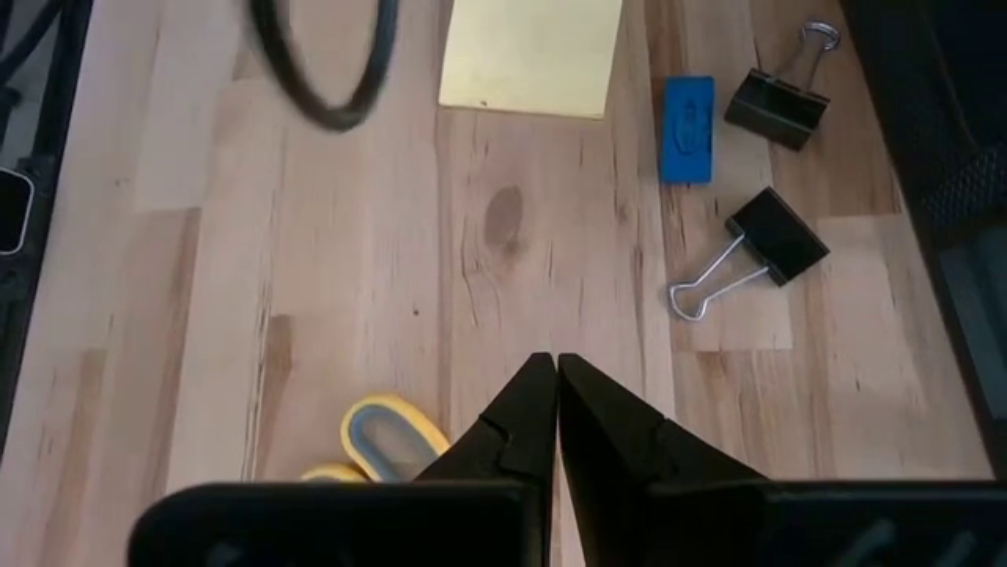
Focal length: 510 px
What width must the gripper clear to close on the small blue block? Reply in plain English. It's about 0.019 metres across.
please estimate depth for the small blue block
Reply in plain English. It's 0.205 metres away.
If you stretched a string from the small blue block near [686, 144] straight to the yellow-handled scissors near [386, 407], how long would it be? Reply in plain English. About 0.159 metres, straight-line.
